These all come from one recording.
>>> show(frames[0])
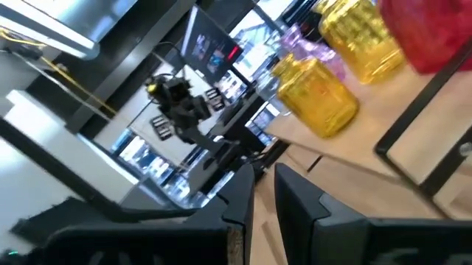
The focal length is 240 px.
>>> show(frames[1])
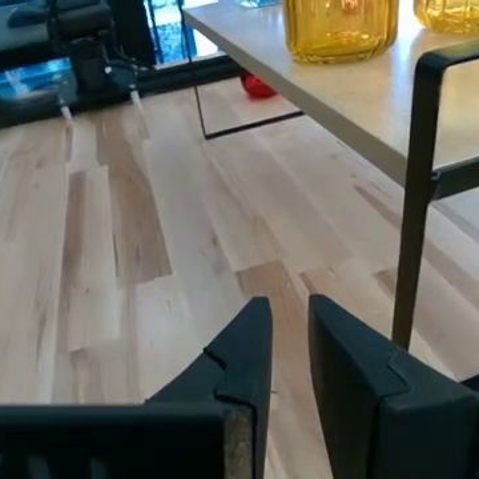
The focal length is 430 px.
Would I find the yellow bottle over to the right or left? right
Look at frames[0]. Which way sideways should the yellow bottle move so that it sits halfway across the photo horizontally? left
